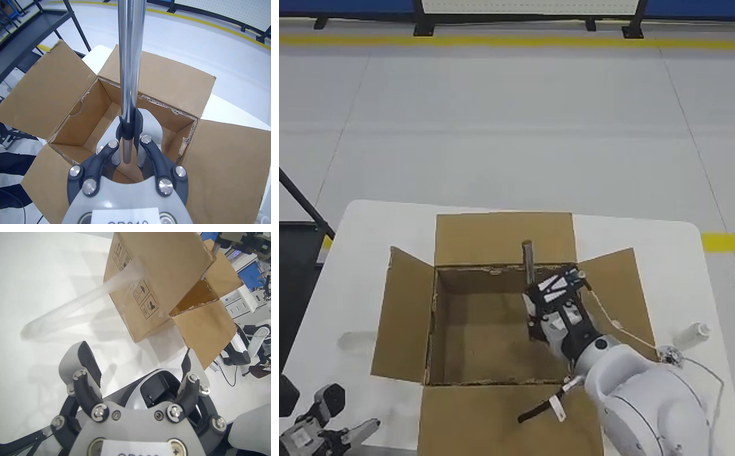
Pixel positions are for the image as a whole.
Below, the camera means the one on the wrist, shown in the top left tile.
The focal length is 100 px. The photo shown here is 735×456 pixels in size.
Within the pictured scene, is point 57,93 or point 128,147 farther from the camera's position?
point 57,93

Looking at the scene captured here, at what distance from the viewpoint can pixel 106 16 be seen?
5.923 ft

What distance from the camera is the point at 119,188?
6.2 cm

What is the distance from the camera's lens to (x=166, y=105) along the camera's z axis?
252mm

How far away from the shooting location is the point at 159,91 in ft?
0.859

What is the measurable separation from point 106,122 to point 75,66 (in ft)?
0.741

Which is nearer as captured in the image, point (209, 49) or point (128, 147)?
point (128, 147)

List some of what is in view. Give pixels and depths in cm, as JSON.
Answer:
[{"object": "box", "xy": [169, 85], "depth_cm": 26.5}, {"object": "rod", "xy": [129, 64], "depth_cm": 8.6}]

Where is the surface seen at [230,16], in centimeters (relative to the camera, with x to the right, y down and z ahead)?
(145.6, -146.8, 130.6)

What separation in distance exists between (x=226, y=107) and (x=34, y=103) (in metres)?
0.617

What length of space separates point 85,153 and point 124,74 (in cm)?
31.3

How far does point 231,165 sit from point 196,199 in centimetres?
8.5

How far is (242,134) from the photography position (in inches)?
7.17

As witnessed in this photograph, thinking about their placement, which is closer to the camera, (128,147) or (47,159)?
(128,147)

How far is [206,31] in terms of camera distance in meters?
1.424

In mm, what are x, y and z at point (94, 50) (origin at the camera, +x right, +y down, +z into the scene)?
(-232, -369, 578)

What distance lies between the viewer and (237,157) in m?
0.170

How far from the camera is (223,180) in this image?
0.541 feet
